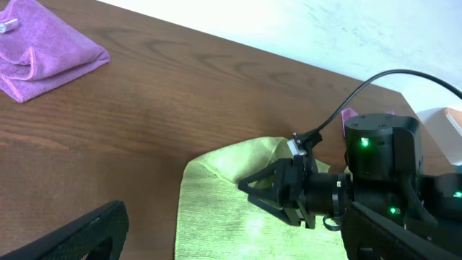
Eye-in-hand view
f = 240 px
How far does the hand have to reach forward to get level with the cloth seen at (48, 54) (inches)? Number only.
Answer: 9.6
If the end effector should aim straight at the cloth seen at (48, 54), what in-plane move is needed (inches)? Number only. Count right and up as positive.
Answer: [-9.5, 1.1]
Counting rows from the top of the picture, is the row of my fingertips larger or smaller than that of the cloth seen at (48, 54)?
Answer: larger
